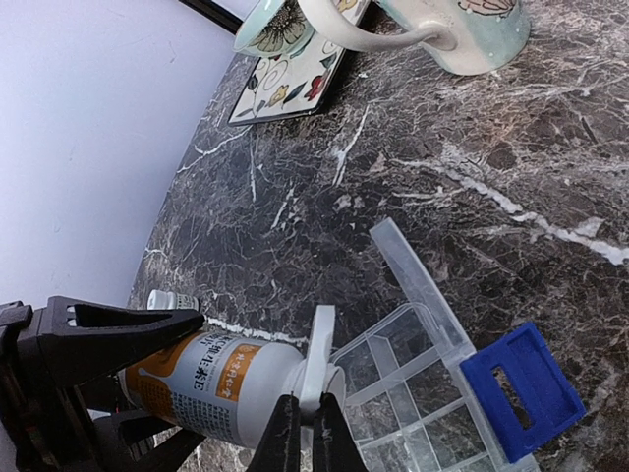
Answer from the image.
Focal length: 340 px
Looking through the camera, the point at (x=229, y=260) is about 0.324 m away.
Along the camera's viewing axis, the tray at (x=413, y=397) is 0.143 m out.
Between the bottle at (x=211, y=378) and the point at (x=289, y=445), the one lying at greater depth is the bottle at (x=211, y=378).
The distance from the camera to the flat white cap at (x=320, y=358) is 0.097 m.
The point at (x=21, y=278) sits 0.499 m from the camera.
